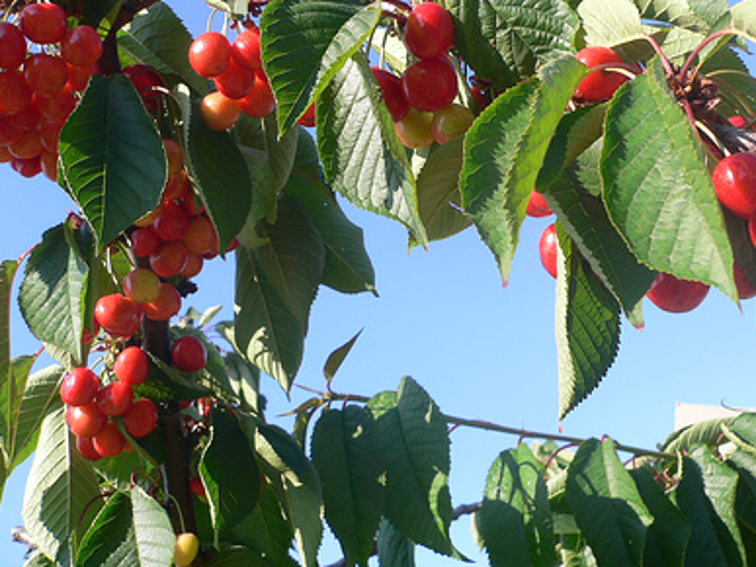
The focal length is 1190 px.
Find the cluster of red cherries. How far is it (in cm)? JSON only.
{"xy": [127, 368], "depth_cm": 55.1}
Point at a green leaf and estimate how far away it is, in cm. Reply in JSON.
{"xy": [663, 184], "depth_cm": 31.4}
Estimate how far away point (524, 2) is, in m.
0.372
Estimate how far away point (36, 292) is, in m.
0.515
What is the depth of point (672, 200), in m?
0.311
